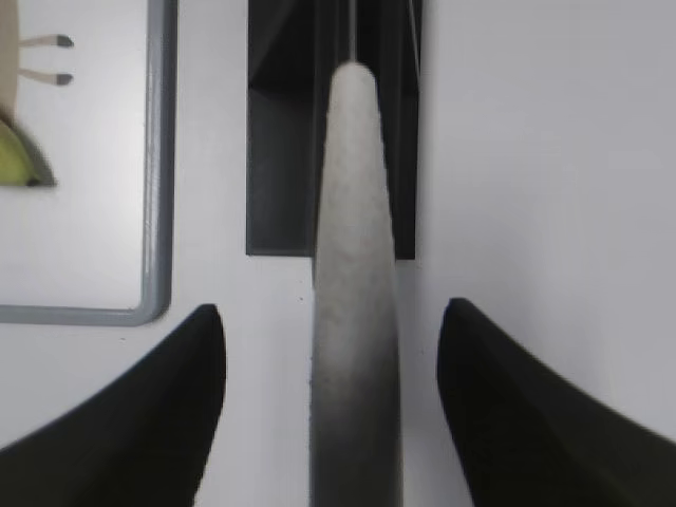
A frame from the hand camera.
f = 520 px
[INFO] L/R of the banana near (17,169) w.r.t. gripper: left
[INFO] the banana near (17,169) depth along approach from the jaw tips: 10 cm
